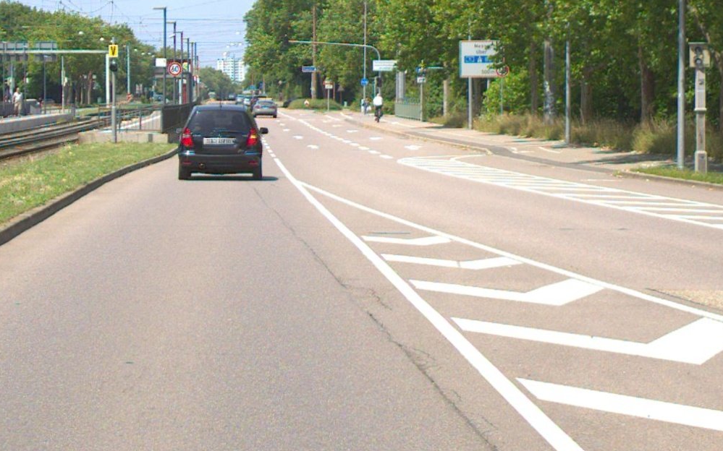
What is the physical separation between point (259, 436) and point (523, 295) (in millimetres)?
9085

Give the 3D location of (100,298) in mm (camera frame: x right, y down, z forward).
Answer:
(-2058, 572, 19555)

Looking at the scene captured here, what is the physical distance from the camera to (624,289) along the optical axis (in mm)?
21614

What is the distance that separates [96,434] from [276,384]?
93.0 inches

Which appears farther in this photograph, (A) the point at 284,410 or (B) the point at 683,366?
(B) the point at 683,366

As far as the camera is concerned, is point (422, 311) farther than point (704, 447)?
Yes

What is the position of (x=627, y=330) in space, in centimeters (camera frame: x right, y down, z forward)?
(186, 73, 1750)

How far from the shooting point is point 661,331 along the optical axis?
57.7 ft

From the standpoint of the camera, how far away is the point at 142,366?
14.7 meters

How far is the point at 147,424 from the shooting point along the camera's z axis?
11984 mm

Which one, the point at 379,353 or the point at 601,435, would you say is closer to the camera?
the point at 601,435

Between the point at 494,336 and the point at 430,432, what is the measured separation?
5133 millimetres

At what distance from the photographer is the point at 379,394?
1345 cm

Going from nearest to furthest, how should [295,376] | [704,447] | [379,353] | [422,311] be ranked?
[704,447]
[295,376]
[379,353]
[422,311]

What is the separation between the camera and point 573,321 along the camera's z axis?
18.2 meters

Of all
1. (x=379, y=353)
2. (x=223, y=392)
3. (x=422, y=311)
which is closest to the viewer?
(x=223, y=392)

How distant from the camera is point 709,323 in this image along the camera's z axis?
60.0ft

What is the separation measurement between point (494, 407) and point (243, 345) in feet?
11.0

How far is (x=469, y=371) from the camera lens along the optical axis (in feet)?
47.9

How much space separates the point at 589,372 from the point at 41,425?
158 inches

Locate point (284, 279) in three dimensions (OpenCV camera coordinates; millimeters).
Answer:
(-685, 473, 21956)

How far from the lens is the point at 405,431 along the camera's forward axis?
39.2 ft

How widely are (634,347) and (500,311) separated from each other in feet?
9.44
